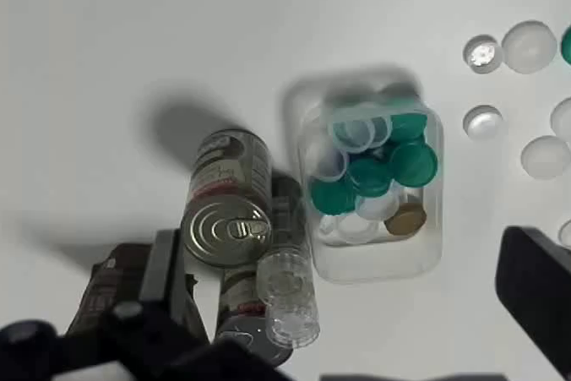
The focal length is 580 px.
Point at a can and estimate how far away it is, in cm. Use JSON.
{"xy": [228, 200], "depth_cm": 44.4}
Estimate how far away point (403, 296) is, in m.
0.634
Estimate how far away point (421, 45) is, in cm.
47.7
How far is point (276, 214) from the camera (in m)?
0.508
